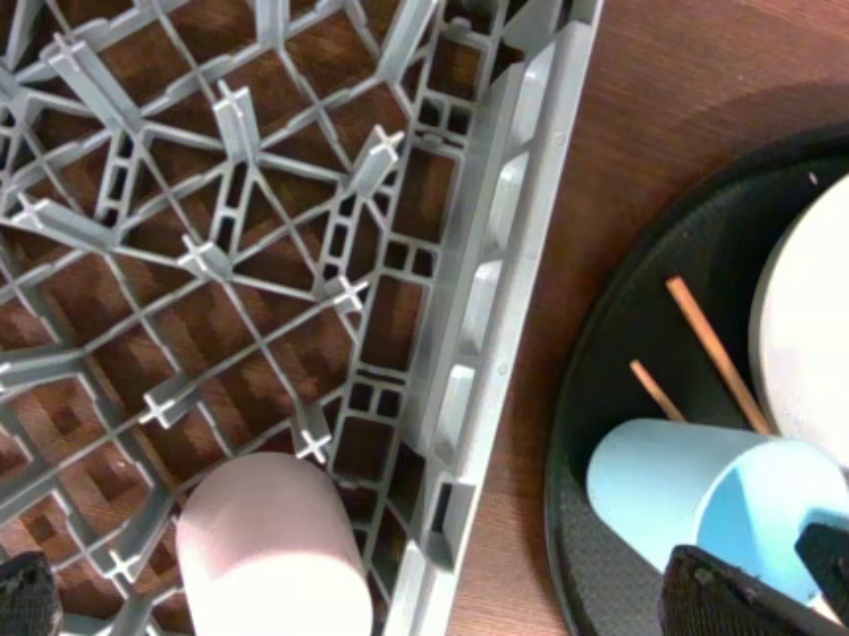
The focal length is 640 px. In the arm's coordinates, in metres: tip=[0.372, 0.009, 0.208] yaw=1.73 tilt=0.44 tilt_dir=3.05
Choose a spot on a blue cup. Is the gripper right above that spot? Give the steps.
Blue cup: at (660, 500)
Going straight down, the gripper lands at: (320, 445)
Offset right in the picture ≈ 0.137 m
Offset up in the picture ≈ -0.029 m
Picture right, in the arm's axes = (cos(yaw), sin(yaw)) = (cos(1.73), sin(1.73)) = (-0.159, 0.987)
Picture up, in the arm's axes = (-sin(yaw), cos(yaw)) = (-0.987, -0.159)
Move = offset right · picture right + offset up · picture up = 0.137 · (-0.159, 0.987) + (-0.029) · (-0.987, -0.159) = (0.007, 0.140) m
Goal = tip + move = (0.372, 0.009) + (0.007, 0.140) = (0.379, 0.149) m
Length of the move = √(0.007² + 0.140²) = 0.140 m
Lined up (within 0.02 m)? 0.140 ≥ 0.02, so no
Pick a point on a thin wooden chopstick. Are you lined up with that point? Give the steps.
Thin wooden chopstick: at (676, 287)
Going straight down, the gripper lands at: (320, 445)
Offset right in the picture ≈ 0.180 m
Offset up in the picture ≈ 0.061 m
Picture right, in the arm's axes = (cos(yaw), sin(yaw)) = (cos(1.73), sin(1.73)) = (-0.159, 0.987)
Picture up, in the arm's axes = (-sin(yaw), cos(yaw)) = (-0.987, -0.159)
Move = offset right · picture right + offset up · picture up = 0.180 · (-0.159, 0.987) + 0.061 · (-0.987, -0.159) = (-0.089, 0.168) m
Goal = tip + move = (0.372, 0.009) + (-0.089, 0.168) = (0.283, 0.177) m
Length of the move = √((-0.089)² + 0.168²) = 0.190 m
Lined up (within 0.02 m)? 0.190 ≥ 0.02, so no
